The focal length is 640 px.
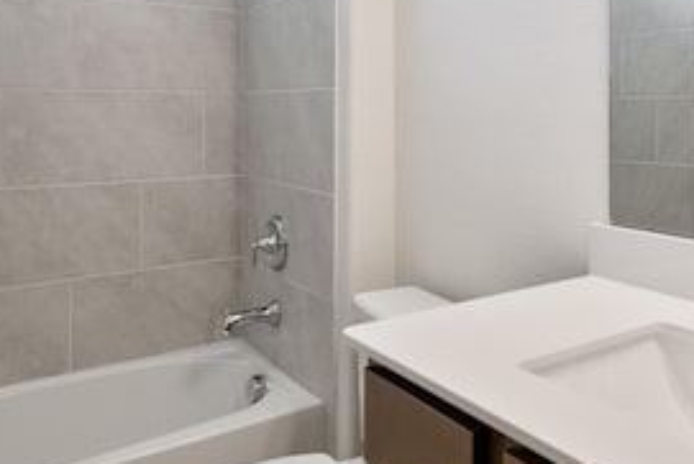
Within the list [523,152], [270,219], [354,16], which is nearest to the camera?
[523,152]

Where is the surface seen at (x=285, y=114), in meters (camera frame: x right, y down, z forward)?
(-0.18, -0.39, 2.11)

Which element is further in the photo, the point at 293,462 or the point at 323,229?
the point at 323,229

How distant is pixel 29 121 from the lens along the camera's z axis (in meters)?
2.25

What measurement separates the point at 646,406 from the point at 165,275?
1918 millimetres

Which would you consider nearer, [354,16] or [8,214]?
[354,16]

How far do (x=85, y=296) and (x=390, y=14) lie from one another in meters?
1.39

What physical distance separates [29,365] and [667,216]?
2.05 metres

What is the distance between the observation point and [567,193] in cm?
127

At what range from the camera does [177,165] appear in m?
2.45

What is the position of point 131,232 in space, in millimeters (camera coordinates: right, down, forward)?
(-700, -25, 2420)

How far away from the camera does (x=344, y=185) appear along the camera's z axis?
180cm

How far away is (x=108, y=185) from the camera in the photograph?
2361 mm

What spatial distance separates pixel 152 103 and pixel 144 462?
1.17 m

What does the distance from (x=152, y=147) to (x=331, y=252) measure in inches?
35.2

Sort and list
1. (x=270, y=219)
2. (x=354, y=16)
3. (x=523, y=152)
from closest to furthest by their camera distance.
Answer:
(x=523, y=152), (x=354, y=16), (x=270, y=219)

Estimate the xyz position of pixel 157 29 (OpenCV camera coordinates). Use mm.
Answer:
(-634, -722, 2343)

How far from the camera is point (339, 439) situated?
6.13 feet

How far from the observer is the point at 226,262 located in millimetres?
2577

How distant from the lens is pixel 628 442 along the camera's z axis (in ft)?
1.98

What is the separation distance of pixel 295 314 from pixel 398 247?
45 centimetres

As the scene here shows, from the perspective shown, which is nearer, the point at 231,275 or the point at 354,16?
the point at 354,16

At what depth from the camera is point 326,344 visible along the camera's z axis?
1954mm
